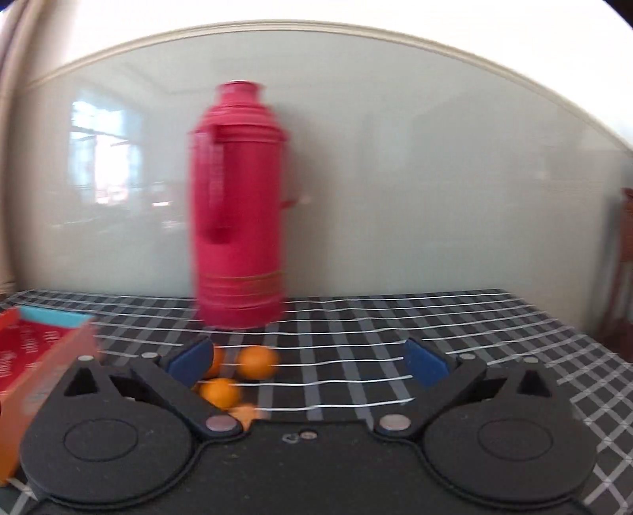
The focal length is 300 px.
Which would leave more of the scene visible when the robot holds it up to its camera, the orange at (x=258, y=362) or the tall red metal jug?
the orange

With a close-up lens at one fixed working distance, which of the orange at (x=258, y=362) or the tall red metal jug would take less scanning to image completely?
the orange

